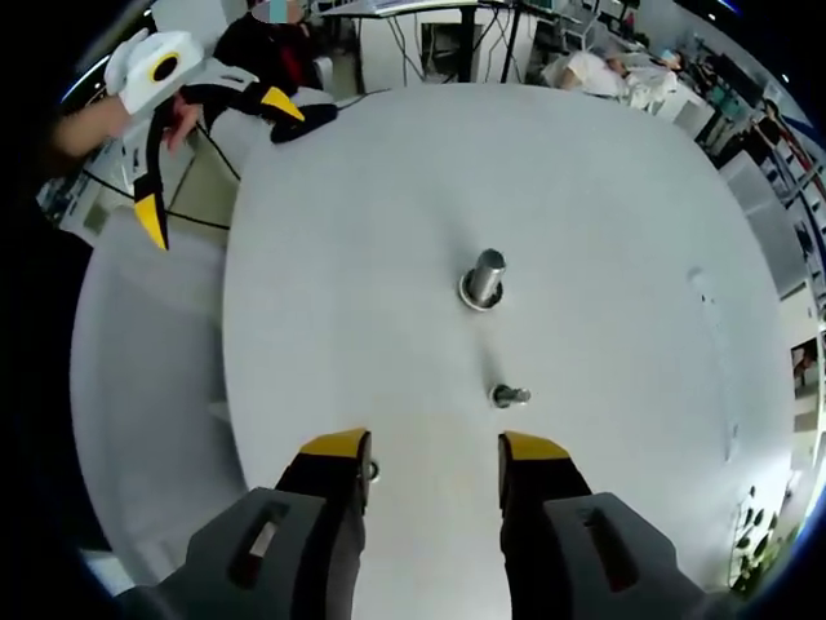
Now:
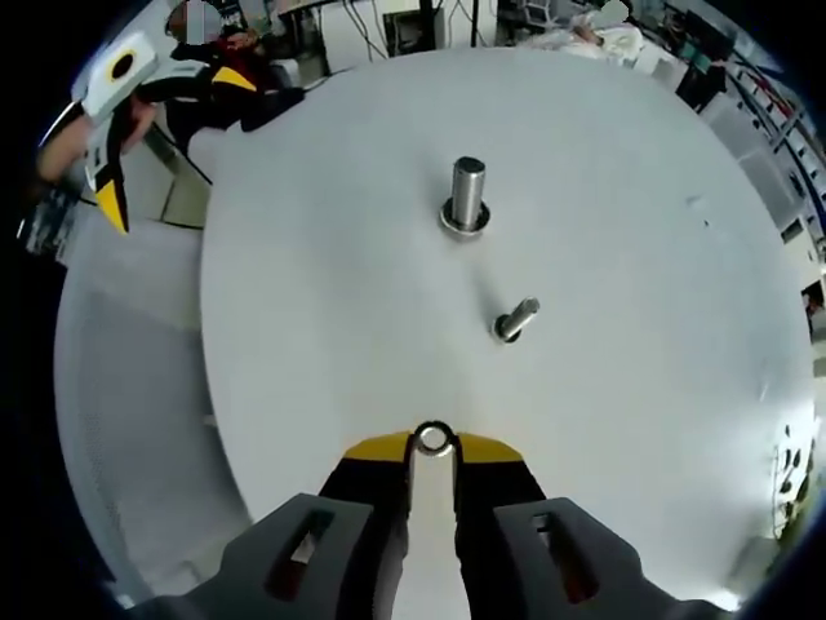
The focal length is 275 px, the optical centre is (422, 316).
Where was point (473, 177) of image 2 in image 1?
[494, 272]
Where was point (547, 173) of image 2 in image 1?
[561, 247]
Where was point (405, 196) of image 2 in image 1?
[428, 257]
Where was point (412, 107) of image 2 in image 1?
[444, 153]
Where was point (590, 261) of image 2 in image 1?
[583, 340]
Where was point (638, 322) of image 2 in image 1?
[614, 396]
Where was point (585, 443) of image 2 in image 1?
hidden
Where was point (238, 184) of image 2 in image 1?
[264, 202]
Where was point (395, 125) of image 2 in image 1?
[426, 172]
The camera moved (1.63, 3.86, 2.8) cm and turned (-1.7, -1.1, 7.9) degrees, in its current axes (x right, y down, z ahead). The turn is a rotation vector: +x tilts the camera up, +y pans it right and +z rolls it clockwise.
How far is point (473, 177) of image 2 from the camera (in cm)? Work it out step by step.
Same point in image 1: (494, 272)
Lens distortion: too large to triangulate
Depth ≈ 13.9 cm
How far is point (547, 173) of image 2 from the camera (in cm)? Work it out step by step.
Same point in image 1: (561, 247)
Lens distortion: too large to triangulate
Depth ≈ 21.5 cm
